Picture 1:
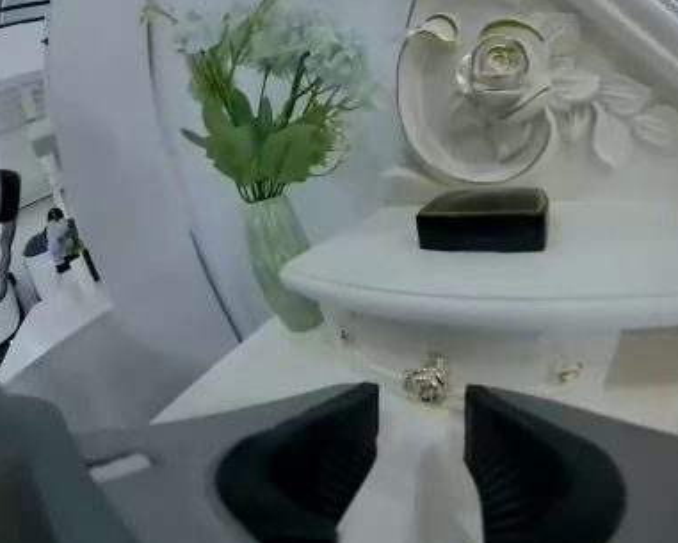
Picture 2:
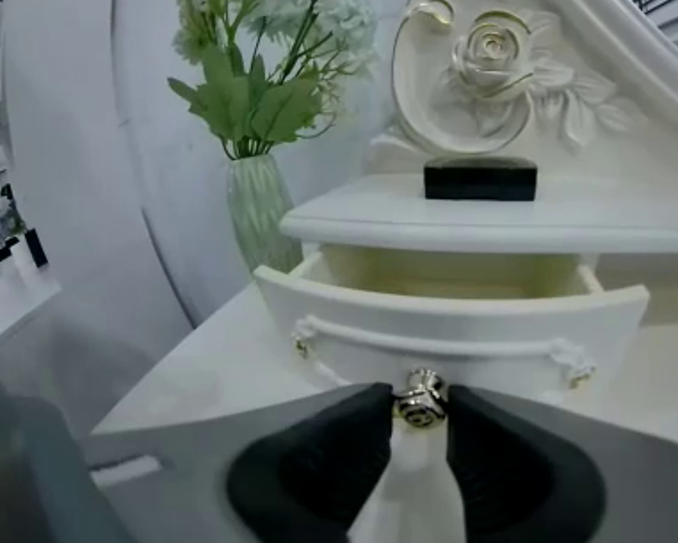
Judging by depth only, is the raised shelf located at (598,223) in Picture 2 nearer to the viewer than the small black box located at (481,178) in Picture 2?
yes
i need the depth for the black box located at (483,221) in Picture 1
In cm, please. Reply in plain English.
Around 11.1 cm.
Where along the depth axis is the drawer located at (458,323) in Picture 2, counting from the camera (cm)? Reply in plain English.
9.4 cm from the camera.
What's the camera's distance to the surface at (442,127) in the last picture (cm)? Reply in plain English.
Around 20.0 cm.
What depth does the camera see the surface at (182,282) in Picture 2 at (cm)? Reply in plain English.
71.6 cm or so.
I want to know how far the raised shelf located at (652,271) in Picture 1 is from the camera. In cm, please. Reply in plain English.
It's roughly 6.0 cm from the lens.
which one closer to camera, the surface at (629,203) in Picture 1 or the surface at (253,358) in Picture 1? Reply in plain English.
The surface at (629,203) in Picture 1, by the look of it.
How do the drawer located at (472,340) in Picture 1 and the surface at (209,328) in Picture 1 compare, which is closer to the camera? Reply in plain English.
Looks like the drawer located at (472,340) in Picture 1.
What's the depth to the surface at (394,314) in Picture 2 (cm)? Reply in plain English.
The surface at (394,314) in Picture 2 sits about 10.3 cm away.
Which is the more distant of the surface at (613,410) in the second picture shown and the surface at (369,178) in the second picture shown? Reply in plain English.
Probably the surface at (369,178) in the second picture shown.
